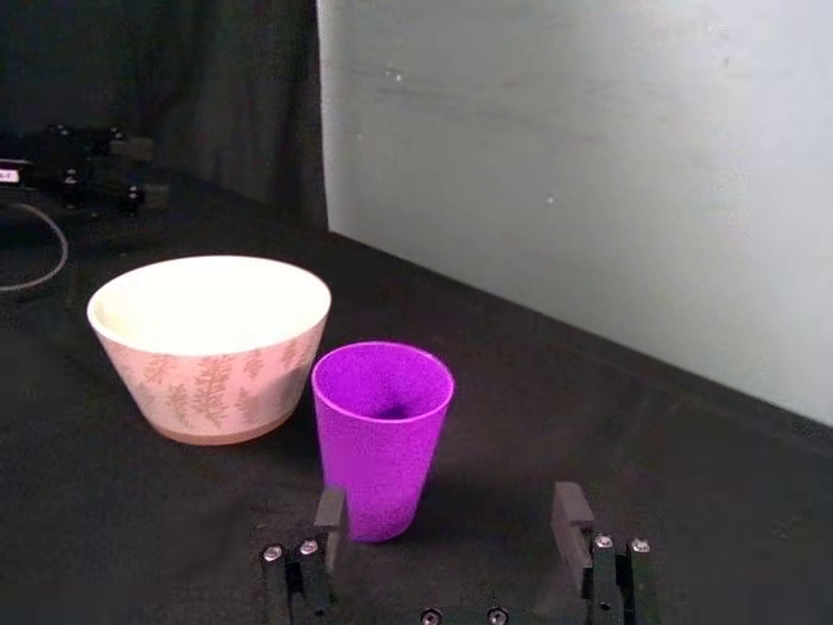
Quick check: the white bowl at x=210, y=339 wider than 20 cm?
no
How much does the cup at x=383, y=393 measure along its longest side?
9.7 cm
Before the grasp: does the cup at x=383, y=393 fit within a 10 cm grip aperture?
yes
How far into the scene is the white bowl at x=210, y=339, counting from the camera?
36.1 cm
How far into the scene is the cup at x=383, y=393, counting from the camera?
27.7 cm
